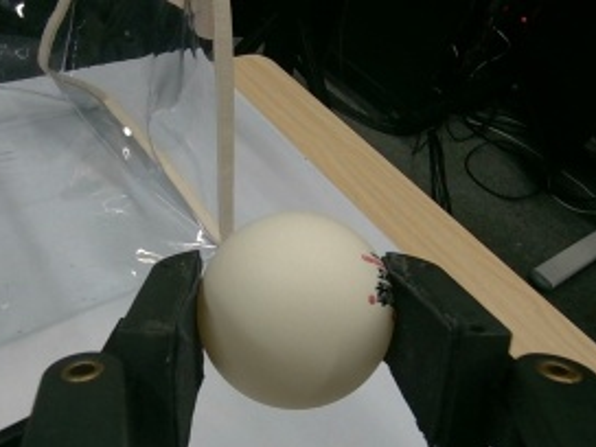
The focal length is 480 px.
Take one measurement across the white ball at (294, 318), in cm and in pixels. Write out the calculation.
True size: about 3.7 cm
Opposite edges: (294, 213), (294, 406)
Apparent size = 406 - 213 = 193 px
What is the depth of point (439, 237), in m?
0.423
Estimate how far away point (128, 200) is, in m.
0.370
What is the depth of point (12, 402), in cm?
26.0
